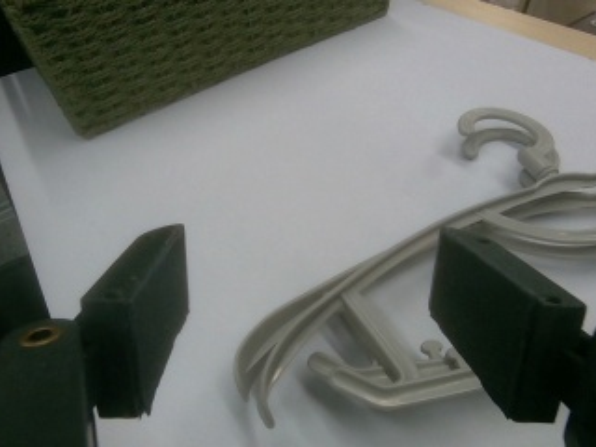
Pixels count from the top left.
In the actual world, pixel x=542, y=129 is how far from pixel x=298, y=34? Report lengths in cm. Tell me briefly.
Around 25.6 cm, point to point.
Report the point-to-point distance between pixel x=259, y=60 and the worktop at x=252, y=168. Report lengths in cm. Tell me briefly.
That's roughly 16.3 cm.
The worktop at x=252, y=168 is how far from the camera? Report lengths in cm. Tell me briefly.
31.9 cm or so.
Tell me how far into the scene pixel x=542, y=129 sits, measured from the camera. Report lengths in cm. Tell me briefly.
It's 30.6 cm away.
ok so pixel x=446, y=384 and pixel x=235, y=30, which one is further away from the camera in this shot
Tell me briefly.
The farther one is pixel x=235, y=30.
